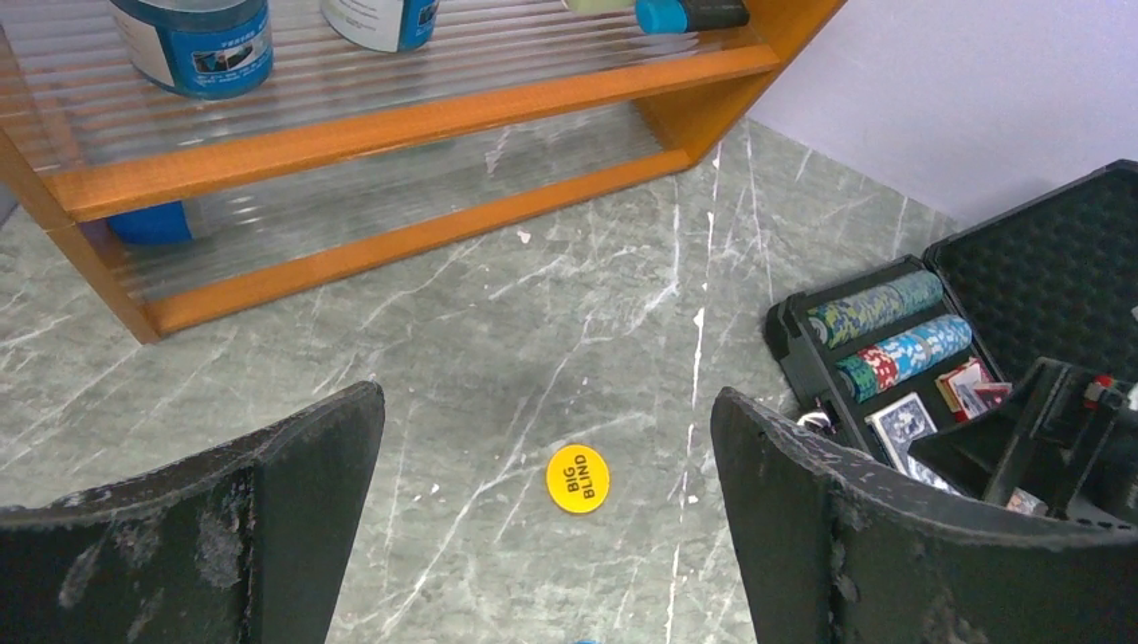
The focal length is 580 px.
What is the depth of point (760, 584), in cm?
11.1
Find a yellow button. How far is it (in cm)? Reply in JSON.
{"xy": [575, 472], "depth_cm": 43.5}
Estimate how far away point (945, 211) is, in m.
0.742
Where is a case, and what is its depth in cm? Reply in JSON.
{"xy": [1036, 271], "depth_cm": 58.0}
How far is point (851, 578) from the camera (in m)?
0.076
